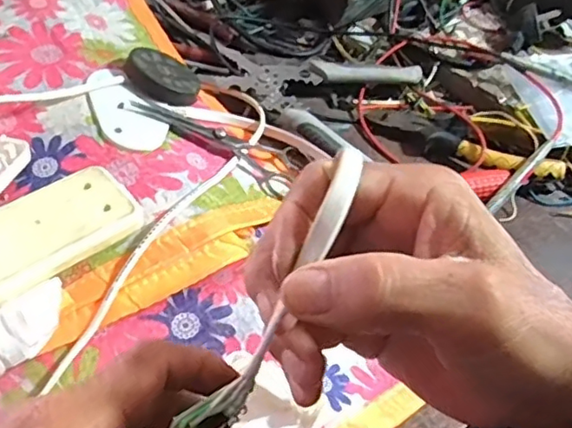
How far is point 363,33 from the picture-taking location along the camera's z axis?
57.5 cm

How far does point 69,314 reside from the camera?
1.061 ft

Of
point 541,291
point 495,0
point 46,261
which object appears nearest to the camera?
point 541,291

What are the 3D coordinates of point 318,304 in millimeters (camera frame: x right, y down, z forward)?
(10, 29, 189)

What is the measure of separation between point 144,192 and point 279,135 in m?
0.131

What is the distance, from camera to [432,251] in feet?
0.683

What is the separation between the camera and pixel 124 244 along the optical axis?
0.358 meters

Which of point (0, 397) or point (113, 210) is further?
point (113, 210)

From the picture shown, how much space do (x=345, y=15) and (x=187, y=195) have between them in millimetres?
281

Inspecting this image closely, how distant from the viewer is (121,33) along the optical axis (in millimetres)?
493

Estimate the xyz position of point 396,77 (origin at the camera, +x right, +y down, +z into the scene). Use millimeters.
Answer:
(97, -120, 528)

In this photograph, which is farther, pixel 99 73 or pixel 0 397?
pixel 99 73

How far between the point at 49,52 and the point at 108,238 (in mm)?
182

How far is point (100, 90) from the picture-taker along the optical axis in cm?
42.4

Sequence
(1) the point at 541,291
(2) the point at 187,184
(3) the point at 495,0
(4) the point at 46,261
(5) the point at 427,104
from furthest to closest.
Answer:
(3) the point at 495,0
(5) the point at 427,104
(2) the point at 187,184
(4) the point at 46,261
(1) the point at 541,291

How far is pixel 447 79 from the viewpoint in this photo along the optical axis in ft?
1.801

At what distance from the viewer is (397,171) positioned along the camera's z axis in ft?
0.716

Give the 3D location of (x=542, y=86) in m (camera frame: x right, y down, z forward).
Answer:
(0.217, -0.108, 0.511)

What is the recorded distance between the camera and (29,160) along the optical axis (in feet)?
1.239

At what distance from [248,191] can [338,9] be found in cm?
24.2

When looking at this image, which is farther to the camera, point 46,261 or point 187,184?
point 187,184

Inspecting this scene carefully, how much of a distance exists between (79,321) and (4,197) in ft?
0.333

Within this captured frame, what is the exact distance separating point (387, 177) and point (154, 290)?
7.07 inches
